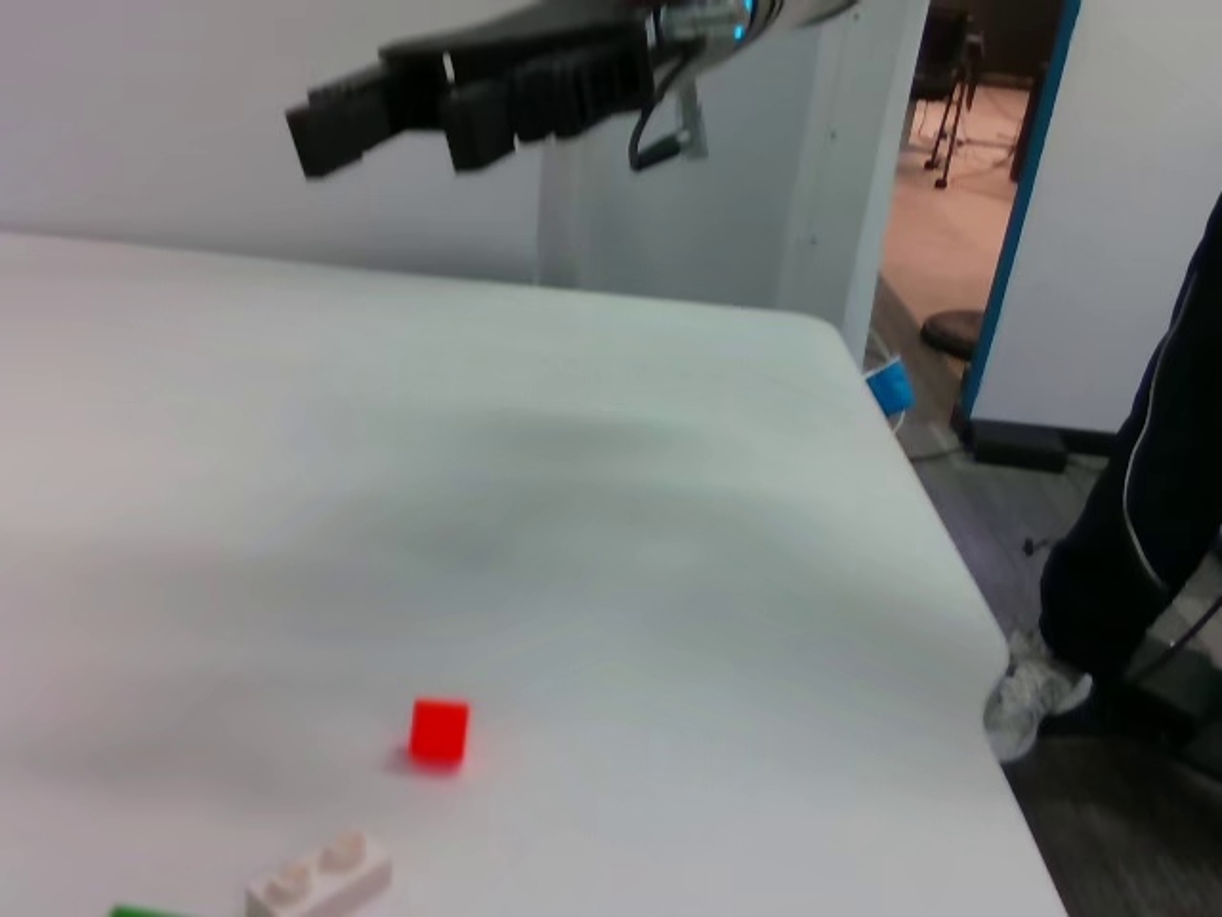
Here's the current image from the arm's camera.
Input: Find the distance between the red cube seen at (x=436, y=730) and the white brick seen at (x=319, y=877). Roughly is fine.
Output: roughly 0.06 m
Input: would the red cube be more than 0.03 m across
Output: no
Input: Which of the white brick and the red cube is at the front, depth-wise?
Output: the white brick
